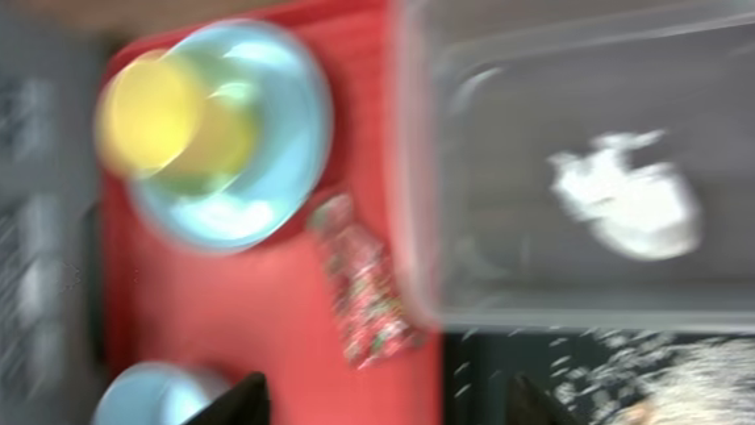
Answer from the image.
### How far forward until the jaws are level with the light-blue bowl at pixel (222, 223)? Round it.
26 centimetres

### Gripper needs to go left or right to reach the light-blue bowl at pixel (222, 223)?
Left

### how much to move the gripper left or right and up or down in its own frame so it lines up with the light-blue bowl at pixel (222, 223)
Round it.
Left by 14 centimetres, down by 7 centimetres

